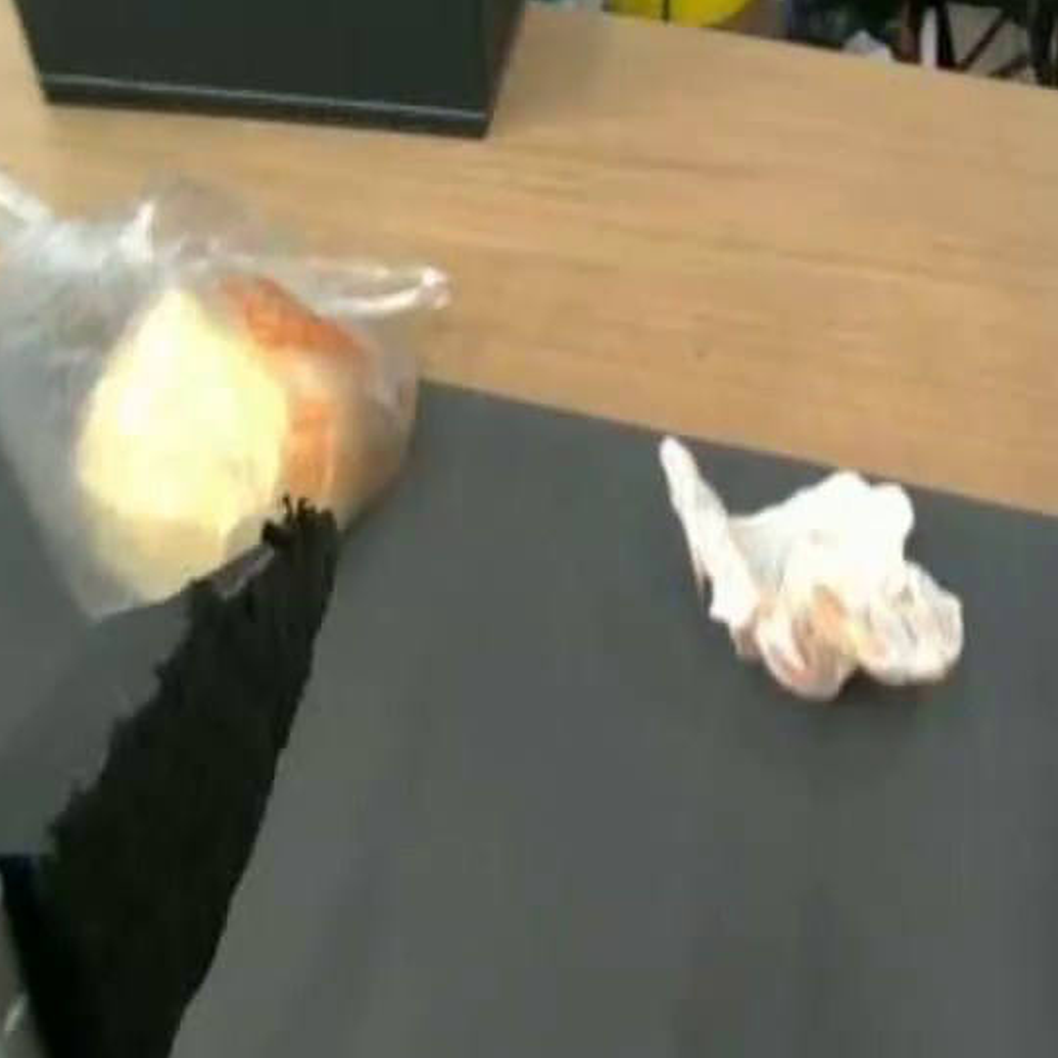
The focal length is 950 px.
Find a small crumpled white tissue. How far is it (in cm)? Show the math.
Position in the image: (817, 588)
Edges: (706, 592), (914, 521)
Apparent span = √((914 - 706)² + (592 - 521)²) = 220 px
Real span ≈ 6.5 cm
Distance from the camera = focal length × real span / apparent span = 950 × 6.5 / 220 = 28.1 cm
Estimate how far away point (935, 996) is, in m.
0.22
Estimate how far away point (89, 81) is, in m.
0.43
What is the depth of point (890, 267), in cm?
39.2
